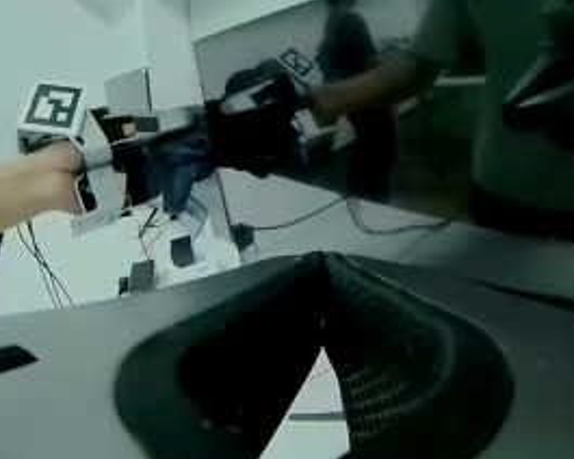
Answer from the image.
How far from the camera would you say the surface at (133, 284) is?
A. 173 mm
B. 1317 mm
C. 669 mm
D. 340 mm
C

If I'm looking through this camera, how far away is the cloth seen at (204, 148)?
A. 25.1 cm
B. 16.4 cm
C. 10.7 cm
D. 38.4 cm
D

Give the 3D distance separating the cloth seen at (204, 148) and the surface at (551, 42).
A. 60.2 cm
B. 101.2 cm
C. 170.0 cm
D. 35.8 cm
D

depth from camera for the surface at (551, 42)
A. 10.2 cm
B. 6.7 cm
A

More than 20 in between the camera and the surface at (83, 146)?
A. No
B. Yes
A

